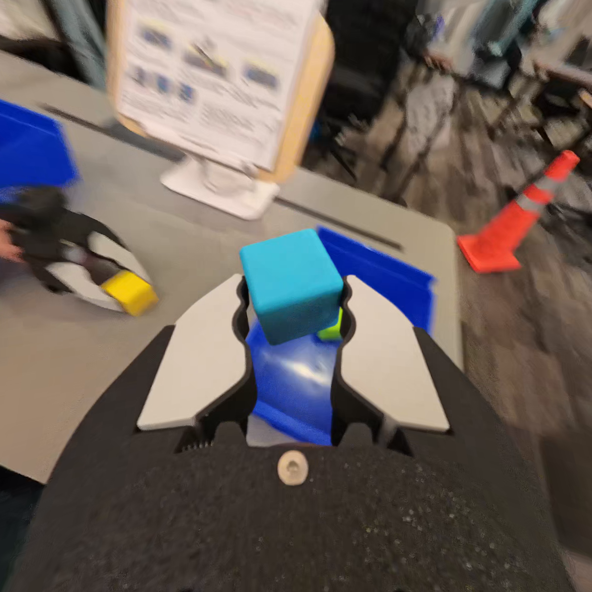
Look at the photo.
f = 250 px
The z-distance from the camera to pixel (298, 191) is six hundred thirty-six millimetres.
Looking through the camera, pixel (100, 9) is about one thousand one hundred twenty-nine millimetres away.
Between pixel (439, 186) and pixel (458, 338), the one lying at greater depth is pixel (439, 186).
In camera coordinates, pixel (106, 22) has a depth of one thousand one hundred seventy-one millimetres.
The scene depth at pixel (7, 67) is six hundred ninety-five millimetres.
